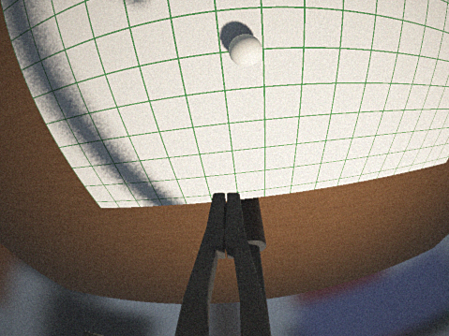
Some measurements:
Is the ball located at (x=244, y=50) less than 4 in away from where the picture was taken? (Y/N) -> N
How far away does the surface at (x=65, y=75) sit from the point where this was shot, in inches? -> The distance from the camera to the surface at (x=65, y=75) is 10.2 in.
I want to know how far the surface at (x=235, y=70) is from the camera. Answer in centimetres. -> Looking through the camera, the surface at (x=235, y=70) is about 27.4 cm away.
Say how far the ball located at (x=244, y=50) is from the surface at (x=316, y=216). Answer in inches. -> Taking depth into account, the ball located at (x=244, y=50) and the surface at (x=316, y=216) are 68.5 in apart.
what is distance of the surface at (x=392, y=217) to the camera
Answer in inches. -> The surface at (x=392, y=217) sits 75.6 in from the camera.
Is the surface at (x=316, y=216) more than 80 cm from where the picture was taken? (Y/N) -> Y
